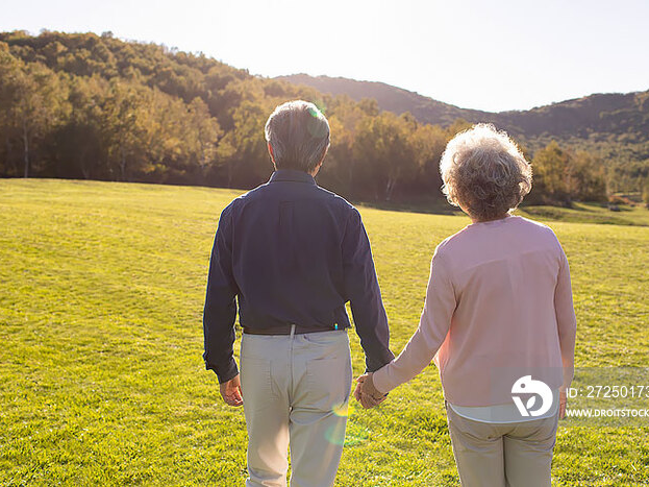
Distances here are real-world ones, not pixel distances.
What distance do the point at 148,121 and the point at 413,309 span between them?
51812 millimetres

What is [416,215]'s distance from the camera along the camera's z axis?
35.7 m

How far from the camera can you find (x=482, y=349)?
2.39m

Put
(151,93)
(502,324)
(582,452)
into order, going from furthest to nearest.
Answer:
(151,93) > (582,452) > (502,324)

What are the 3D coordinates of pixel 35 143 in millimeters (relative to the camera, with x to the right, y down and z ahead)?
(-32312, -11202, 51428)

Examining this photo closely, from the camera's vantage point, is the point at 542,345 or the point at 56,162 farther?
the point at 56,162

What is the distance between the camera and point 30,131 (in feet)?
162

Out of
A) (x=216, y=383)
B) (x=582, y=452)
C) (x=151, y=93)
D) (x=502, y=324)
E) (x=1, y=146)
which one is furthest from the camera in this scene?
(x=151, y=93)

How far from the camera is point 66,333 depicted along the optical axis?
856 centimetres

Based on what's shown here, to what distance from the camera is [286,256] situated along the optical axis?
2591mm

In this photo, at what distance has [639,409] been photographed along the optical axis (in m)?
6.32

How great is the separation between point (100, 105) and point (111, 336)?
5402 centimetres

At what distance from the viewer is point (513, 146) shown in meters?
2.51

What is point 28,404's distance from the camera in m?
5.89

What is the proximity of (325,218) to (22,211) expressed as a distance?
21142mm

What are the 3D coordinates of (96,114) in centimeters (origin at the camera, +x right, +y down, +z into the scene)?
(-2607, -1477, 5247)

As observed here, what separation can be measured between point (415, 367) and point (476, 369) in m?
0.36

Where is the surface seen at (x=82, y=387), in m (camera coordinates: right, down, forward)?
(-3.40, 2.02, 6.47)

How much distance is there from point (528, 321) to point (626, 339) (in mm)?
9169

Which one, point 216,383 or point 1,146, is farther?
point 1,146

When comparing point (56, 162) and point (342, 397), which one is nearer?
point (342, 397)

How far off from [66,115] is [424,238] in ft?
157

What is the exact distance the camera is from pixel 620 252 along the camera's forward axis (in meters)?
18.6
